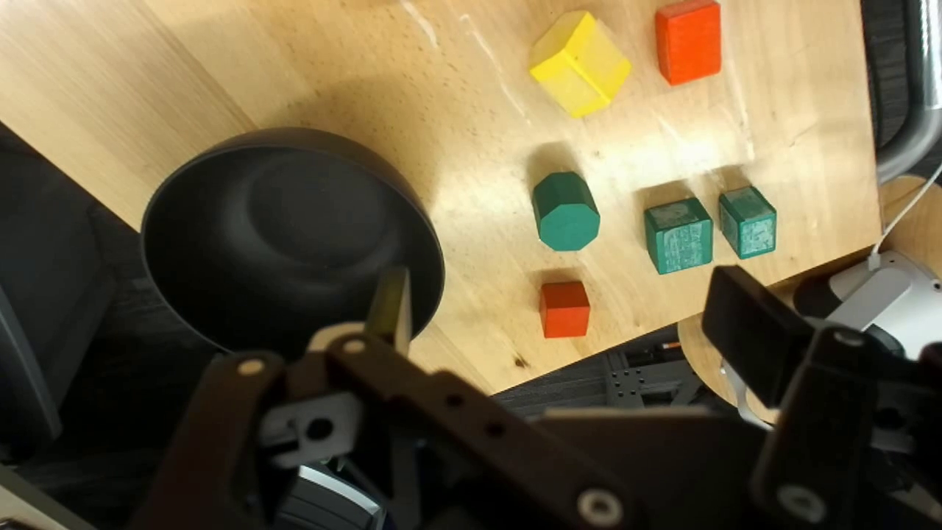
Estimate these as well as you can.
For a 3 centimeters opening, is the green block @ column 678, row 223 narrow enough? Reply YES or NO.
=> NO.
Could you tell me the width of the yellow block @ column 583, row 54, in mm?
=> 52 millimeters wide.
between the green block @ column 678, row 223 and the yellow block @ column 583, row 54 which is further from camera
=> The farther one is the green block.
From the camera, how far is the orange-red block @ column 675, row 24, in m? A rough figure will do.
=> Roughly 0.30 meters.
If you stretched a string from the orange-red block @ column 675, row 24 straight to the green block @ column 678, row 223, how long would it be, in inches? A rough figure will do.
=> 5 inches or so.
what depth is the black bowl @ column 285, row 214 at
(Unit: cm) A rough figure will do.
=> I'd estimate 36 centimeters.
